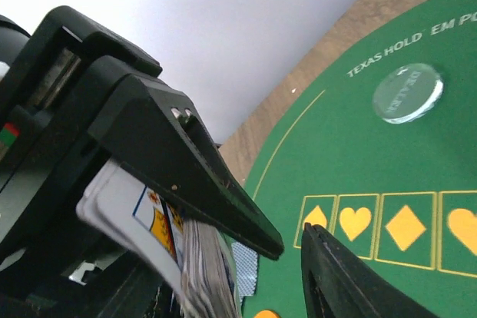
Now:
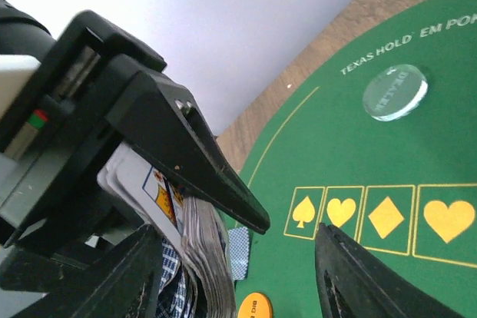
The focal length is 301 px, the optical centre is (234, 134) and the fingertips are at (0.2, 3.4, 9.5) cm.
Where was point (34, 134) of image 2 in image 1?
[4, 152]
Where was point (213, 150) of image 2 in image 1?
[216, 164]
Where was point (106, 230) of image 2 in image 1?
[97, 255]
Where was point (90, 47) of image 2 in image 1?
[68, 48]
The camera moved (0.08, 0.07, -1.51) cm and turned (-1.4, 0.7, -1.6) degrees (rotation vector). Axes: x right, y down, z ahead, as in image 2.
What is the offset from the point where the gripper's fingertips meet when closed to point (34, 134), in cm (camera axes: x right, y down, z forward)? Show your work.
In image 1: (4, 152)
Lens distortion: small
Without the rotation = (4, 152) rotated by (1.4, -0.7, 1.6) degrees = (-2, 138)
Shift in x = -2 - 34 = -36 px
Pixels from centre = -2 - 234 = -236 px
Depth = (focal length * move right - pixels from centre * move ahead) / shift = (301 * 0.08 - (-236) * (-1.51)) / (-36) = (24.08 - 356.36) / (-36) = -332.28 / (-36) = 9.2 cm
Right of the camera = (x - centre x) * depth / focal length = (34 - 234) * 9.2 / 301 = -6.1 cm
Down from the camera = (y - centre y) * depth / focal length = (134 - 134) * 9.2 / 301 = 0.0 cm
From the fingertips = (right, down, depth) - fingertips = (-6.1, 0.0, 9.2) - (0.2, 3.4, 9.5) = (-6.3, -3.4, -0.3) cm
Is that point where the fingertips would close? no
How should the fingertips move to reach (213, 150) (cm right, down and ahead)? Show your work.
In image 1: (216, 164)
Lens distortion: small
Without the rotation = (216, 164) rotated by (1.4, -0.7, 1.6) degrees = (212, 156)
Shift in y = 156 - 150 = 6 px, too small to triangulate
Estimated depth ≈ 14.2 cm
Right of the camera = (x - centre x) * depth / focal length = (213 - 234) * 14.2 / 301 = -1.0 cm
Down from the camera = (y - centre y) * depth / focal length = (150 - 134) * 14.2 / 301 = 0.8 cm
From the fingertips = (right, down, depth) - fingertips = (-1.0, 0.8, 14.2) - (0.2, 3.4, 9.5) = (-1.2, -2.6, 4.7) cm
Is that point where the fingertips would close? no
